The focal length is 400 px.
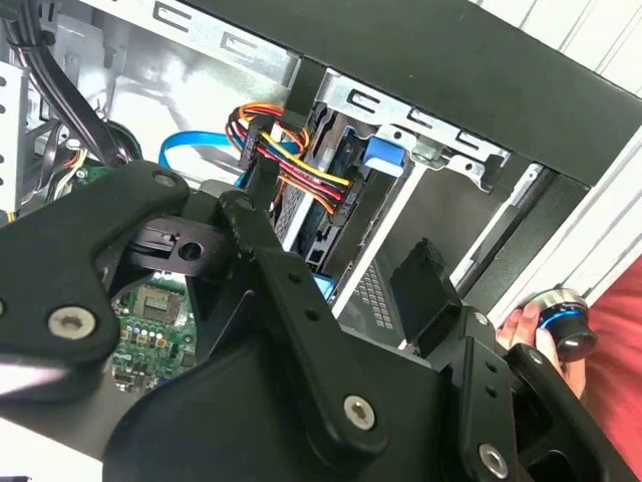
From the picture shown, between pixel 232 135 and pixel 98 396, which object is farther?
pixel 232 135

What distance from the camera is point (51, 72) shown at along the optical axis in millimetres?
168

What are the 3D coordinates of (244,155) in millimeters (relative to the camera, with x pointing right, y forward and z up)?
(-33, 176, 37)

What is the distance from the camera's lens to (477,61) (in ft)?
0.449

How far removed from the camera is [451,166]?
0.173 m

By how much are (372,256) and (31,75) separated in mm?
170

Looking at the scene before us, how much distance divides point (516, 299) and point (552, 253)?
65mm

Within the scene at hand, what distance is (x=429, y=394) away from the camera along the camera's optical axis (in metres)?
0.083

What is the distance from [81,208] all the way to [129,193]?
12 mm

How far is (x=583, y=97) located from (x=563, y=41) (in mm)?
205

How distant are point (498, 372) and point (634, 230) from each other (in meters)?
0.418

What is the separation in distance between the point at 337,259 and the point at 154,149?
203mm

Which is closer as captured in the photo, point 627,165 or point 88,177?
point 88,177

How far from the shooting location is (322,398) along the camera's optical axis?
0.062m

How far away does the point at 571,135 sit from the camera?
0.500 feet

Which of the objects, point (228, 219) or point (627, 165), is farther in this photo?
point (627, 165)

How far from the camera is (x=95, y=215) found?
3.08 inches

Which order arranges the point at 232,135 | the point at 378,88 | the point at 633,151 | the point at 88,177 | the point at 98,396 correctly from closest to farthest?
the point at 98,396, the point at 378,88, the point at 232,135, the point at 88,177, the point at 633,151

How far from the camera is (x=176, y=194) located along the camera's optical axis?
0.318ft

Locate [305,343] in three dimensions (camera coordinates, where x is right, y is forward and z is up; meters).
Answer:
(-0.002, 0.071, -0.019)

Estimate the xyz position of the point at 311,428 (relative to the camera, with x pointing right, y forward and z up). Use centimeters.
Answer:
(-0.1, 6.2, -2.9)

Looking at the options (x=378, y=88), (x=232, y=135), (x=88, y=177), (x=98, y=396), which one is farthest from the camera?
(x=88, y=177)

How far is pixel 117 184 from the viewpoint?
3.50 inches
